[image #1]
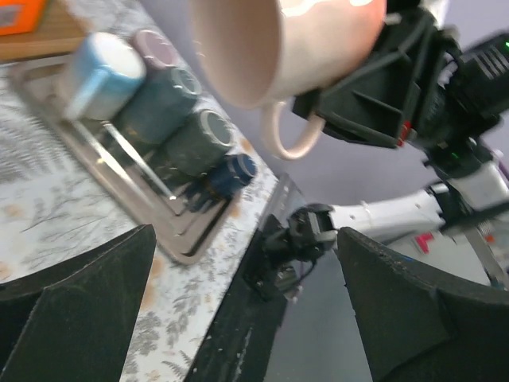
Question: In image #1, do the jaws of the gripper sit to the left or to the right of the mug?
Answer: Right

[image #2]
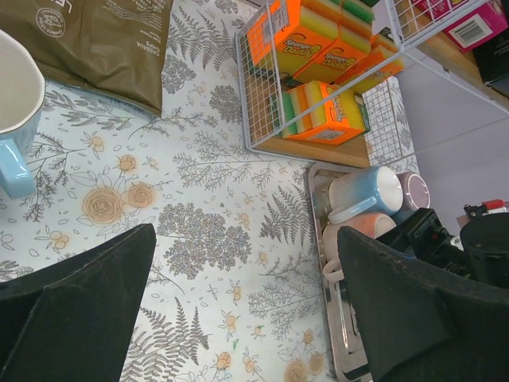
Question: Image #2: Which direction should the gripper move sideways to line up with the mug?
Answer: Left

